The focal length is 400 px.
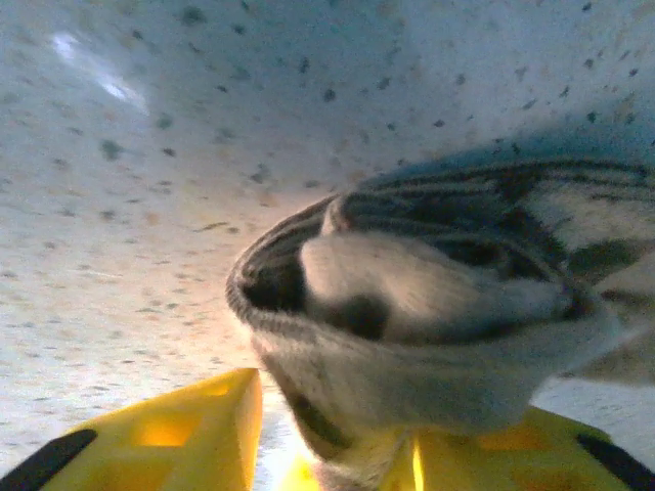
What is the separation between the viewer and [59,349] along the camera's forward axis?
4.41 inches

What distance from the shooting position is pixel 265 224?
0.09 m

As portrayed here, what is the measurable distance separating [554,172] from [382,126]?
0.04 meters

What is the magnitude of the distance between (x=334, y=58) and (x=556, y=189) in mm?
57

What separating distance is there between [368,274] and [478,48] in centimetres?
4.3

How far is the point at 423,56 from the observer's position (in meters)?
0.07

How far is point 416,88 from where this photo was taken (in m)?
0.07

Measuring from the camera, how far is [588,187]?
3.47 inches

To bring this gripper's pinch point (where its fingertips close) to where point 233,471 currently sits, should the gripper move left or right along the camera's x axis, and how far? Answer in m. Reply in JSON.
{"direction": "left", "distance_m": 0.018}

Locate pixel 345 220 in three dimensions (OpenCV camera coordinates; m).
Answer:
(0.004, -0.005, 0.079)

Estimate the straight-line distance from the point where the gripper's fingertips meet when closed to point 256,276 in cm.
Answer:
3.2

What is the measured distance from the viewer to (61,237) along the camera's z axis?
0.08 metres

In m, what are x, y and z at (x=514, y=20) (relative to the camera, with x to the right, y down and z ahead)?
(0.030, -0.036, 0.064)

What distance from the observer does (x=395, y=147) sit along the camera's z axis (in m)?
0.08

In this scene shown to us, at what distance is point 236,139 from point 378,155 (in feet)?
0.09

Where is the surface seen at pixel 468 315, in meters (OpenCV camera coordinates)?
(0.023, 0.012, 0.065)

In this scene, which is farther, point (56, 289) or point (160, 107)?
point (56, 289)

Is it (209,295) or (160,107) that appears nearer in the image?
(160,107)

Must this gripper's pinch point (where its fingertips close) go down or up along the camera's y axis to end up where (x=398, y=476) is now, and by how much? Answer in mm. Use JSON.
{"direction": "down", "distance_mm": 20}

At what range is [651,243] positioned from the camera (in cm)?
10.0

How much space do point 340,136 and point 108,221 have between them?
0.05 m

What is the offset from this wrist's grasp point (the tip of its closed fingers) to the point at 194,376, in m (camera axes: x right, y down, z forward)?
(-0.045, 0.009, 0.038)

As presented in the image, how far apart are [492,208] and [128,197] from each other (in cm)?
7.8

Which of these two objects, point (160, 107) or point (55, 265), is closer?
point (160, 107)

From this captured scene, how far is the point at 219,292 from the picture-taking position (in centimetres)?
10.2
